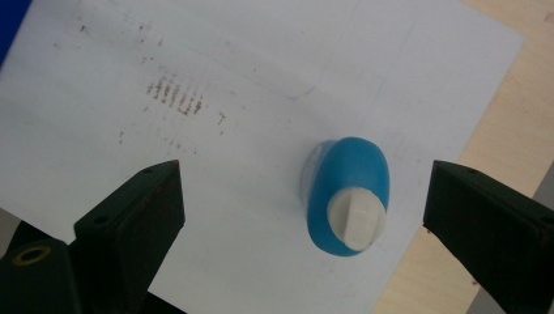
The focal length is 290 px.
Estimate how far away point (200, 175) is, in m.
0.36
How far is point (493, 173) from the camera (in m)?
0.36
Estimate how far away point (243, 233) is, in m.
0.36
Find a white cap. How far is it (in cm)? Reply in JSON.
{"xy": [357, 215], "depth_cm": 15.6}
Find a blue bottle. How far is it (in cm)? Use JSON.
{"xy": [345, 173], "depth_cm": 18.4}
